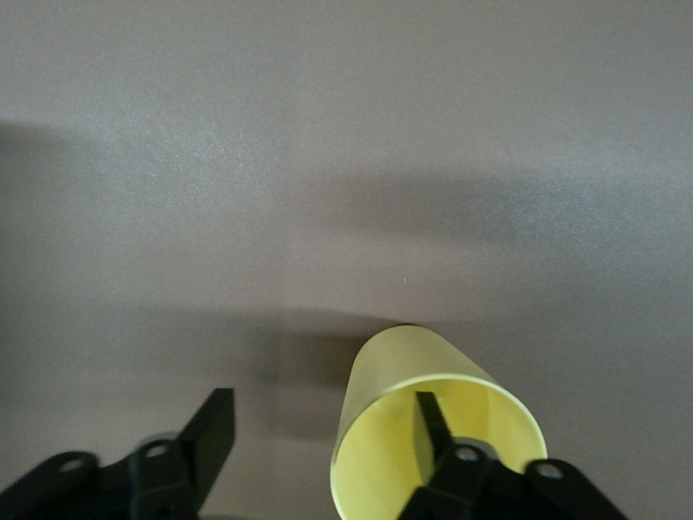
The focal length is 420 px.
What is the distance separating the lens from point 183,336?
22.1 centimetres

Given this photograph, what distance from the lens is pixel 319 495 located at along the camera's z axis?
24.0 cm

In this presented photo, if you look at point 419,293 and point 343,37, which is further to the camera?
point 419,293

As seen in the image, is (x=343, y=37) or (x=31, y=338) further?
(x=31, y=338)

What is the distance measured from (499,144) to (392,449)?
16.0 cm

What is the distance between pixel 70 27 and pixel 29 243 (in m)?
0.105

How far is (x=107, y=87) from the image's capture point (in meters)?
0.197

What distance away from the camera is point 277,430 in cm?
23.2

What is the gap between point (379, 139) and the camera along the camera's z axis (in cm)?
20.4

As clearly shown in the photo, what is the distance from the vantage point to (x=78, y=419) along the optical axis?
228 mm

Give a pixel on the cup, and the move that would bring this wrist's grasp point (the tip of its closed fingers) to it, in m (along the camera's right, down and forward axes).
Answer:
[374,455], offset (0.022, 0.027, 0.032)

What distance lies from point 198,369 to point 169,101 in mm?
137

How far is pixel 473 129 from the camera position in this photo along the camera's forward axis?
0.670ft

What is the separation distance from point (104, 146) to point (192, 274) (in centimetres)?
7.4

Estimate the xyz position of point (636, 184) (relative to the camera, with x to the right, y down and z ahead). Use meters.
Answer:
(0.145, -0.041, 0.211)

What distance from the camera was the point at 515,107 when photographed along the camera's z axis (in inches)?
7.98

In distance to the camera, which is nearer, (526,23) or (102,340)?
(526,23)

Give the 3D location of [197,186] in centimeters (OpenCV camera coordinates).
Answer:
(-7.5, -3.8, 20.6)
